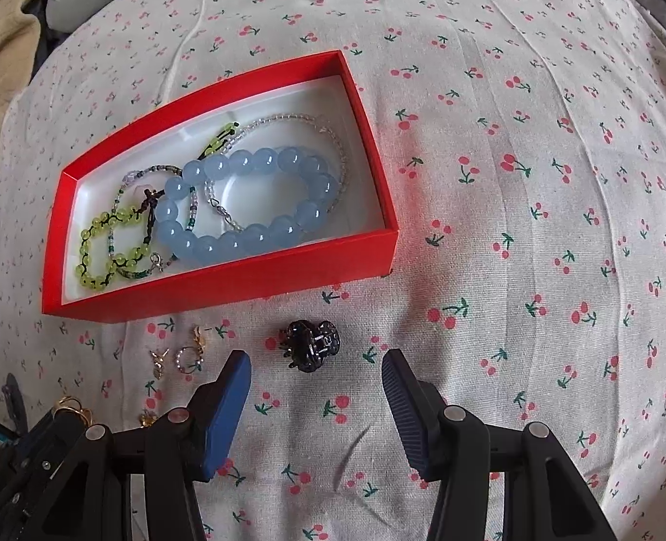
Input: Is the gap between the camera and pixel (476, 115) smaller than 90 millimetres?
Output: No
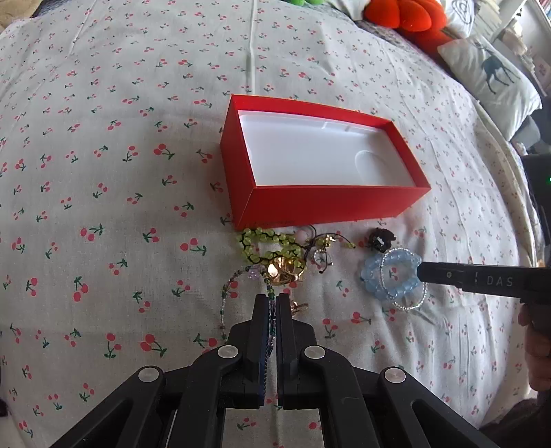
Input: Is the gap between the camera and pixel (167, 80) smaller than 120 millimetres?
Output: No
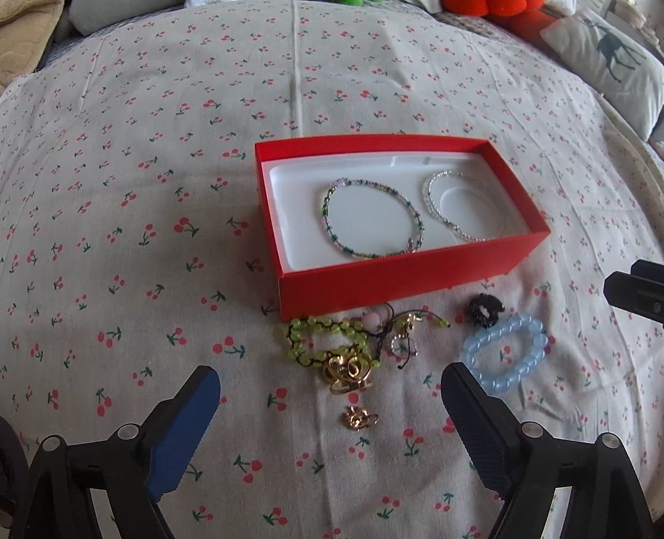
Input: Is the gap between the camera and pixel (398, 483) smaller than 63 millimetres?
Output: No
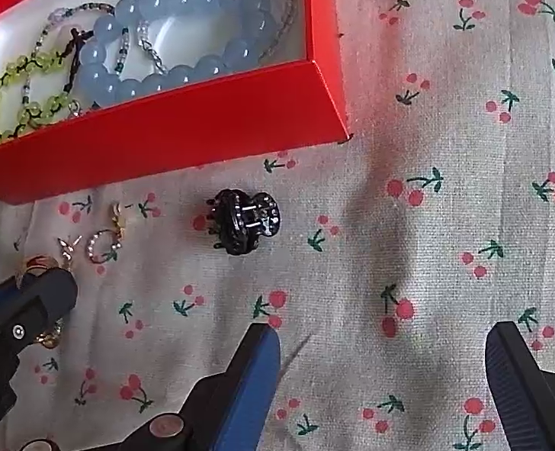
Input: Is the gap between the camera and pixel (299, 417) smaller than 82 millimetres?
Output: No
